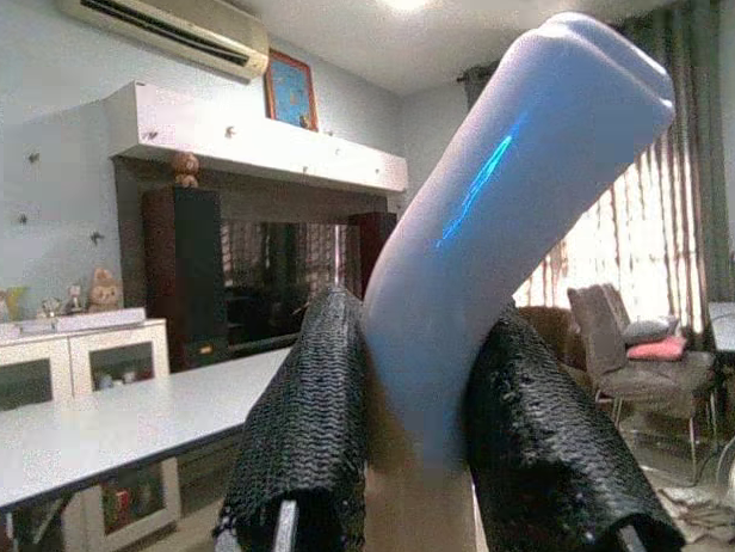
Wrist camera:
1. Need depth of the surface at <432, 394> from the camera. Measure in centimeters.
Depth: 7.8 centimeters.
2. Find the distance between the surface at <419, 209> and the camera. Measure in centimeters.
It's roughly 8.1 centimeters from the lens.
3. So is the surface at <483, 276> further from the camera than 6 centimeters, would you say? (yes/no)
yes
